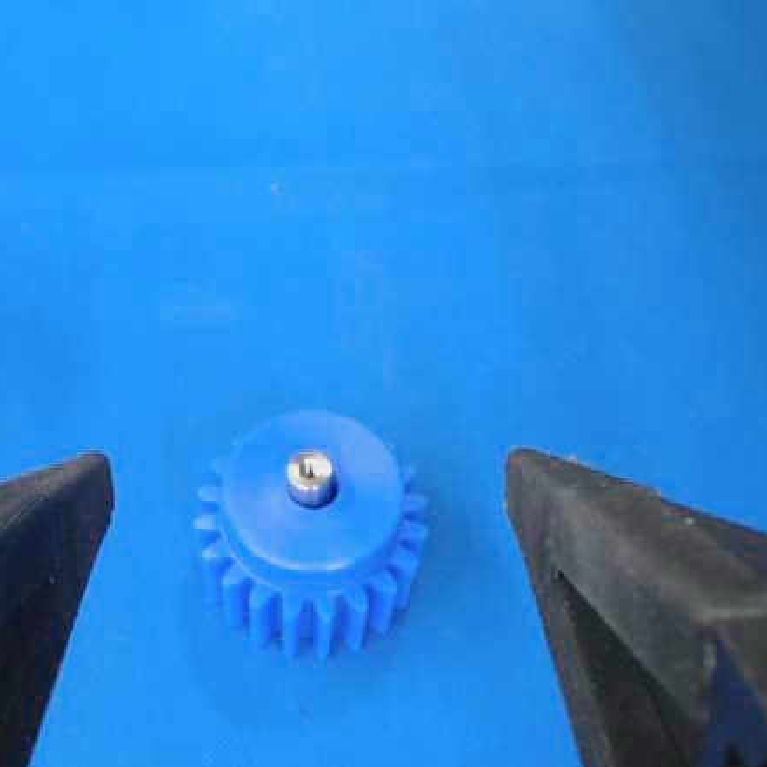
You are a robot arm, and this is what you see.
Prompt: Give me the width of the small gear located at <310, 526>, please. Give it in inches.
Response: 2.4 in

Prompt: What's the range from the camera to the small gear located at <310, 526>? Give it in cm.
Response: 29.2 cm

